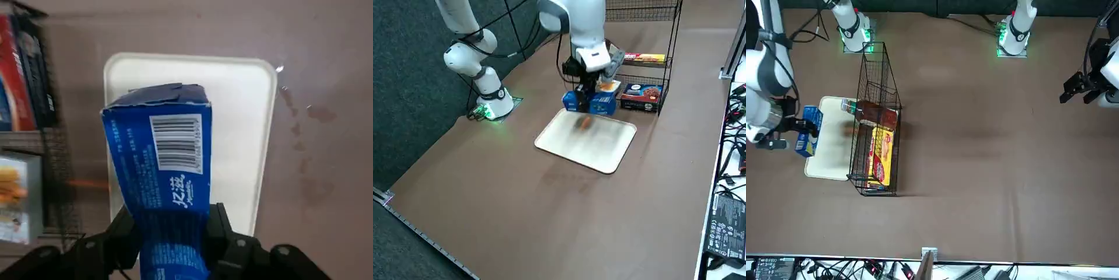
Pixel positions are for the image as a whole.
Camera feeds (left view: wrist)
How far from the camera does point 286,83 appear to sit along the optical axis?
350 millimetres

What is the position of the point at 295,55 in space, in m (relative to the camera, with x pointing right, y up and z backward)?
(0.162, 0.131, -0.338)

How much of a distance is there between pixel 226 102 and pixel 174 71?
0.095m

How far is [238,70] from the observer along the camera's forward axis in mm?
346

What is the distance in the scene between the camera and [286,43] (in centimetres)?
33.4

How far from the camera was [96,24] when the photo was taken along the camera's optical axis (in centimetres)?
34.3

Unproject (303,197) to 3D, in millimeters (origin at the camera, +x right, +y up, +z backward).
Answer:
(206, -99, -399)

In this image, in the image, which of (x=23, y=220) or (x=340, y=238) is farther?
(x=340, y=238)

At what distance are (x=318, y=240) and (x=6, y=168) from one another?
56.0 cm

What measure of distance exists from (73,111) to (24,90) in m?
0.078

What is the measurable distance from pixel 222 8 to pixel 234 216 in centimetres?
34.5

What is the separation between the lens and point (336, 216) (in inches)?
15.96

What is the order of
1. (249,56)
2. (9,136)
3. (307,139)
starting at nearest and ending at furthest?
1. (249,56)
2. (307,139)
3. (9,136)

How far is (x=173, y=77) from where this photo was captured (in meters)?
0.356

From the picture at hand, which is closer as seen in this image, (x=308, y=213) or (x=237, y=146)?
(x=237, y=146)

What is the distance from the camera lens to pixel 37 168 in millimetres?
388

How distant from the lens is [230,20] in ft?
1.085
